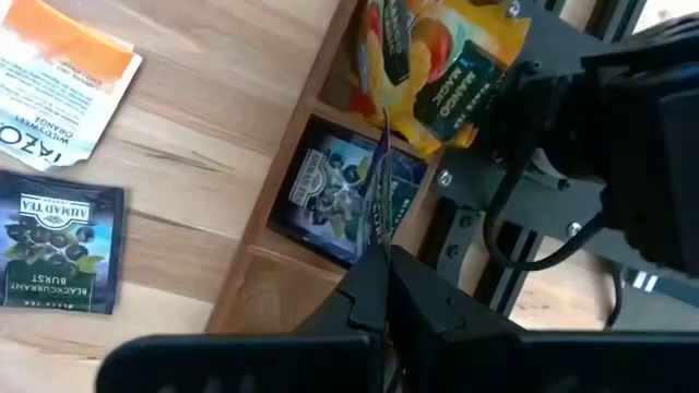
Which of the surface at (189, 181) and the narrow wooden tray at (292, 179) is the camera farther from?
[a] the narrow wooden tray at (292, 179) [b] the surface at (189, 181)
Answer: b
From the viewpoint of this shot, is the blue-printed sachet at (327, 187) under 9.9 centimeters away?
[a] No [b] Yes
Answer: a
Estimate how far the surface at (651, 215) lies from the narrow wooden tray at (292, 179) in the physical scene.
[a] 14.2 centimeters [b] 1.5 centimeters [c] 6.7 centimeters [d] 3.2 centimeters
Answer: a
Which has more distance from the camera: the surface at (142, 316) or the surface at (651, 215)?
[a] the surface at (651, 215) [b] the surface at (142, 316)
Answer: b
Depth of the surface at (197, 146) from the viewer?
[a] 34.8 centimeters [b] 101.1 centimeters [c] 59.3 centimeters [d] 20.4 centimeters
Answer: d
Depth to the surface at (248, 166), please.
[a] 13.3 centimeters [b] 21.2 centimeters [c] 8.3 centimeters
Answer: b
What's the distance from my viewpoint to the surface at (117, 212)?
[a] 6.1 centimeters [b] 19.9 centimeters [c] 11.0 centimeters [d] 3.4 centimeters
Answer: b
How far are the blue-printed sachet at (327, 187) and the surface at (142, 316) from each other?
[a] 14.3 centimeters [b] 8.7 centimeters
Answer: a
